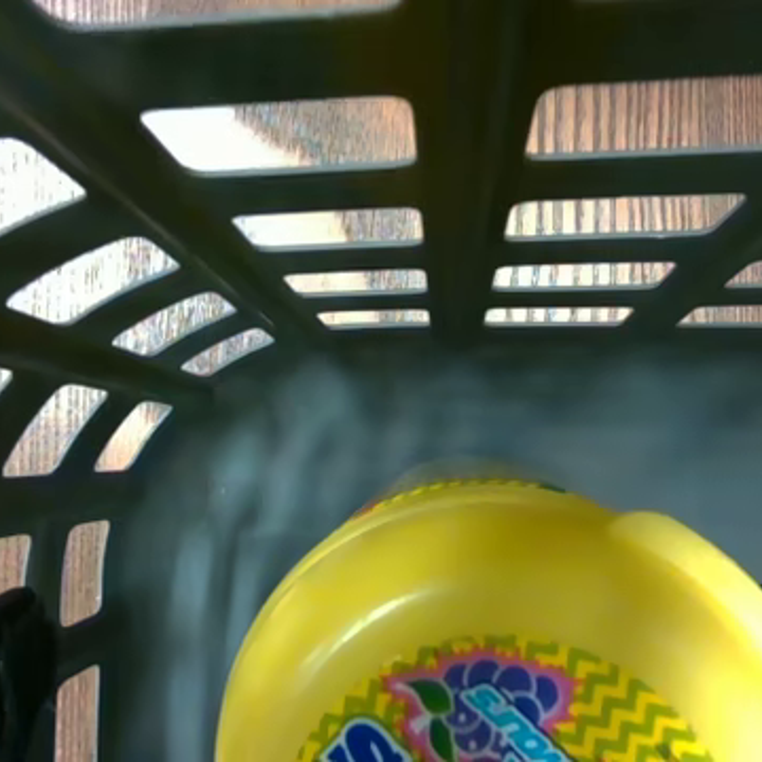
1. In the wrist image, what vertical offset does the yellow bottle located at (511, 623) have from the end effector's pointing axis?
Roughly 1.2 in up.
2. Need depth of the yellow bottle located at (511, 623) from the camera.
Somewhere near 2.2 in.
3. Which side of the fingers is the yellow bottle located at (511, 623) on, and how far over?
Estimate: 0.4 in to the right.
